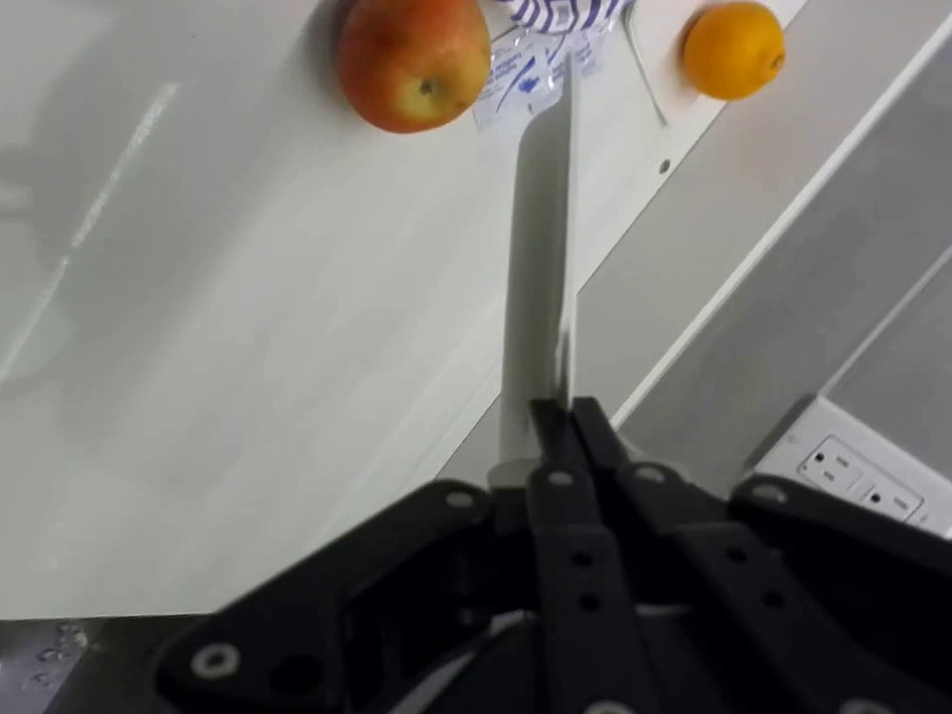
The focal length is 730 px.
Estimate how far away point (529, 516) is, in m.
0.116
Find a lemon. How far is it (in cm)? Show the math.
Position in the image: (735, 46)
Edges: (682, 51), (784, 51)
Apparent span = 784 - 682 = 102 px
Real span ≈ 6.7 cm
Distance from the camera = focal length · real span / apparent span = 730 · 6.7 / 102 = 48.0 cm
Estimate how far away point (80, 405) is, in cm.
42.5
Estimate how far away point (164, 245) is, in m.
0.394
